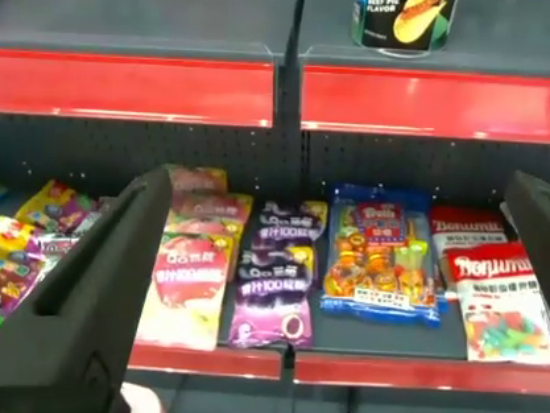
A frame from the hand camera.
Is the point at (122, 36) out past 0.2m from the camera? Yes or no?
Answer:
Yes.
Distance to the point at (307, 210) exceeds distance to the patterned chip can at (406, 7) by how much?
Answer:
0.469m.
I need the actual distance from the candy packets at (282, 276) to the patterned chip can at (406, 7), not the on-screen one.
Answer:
0.454m.
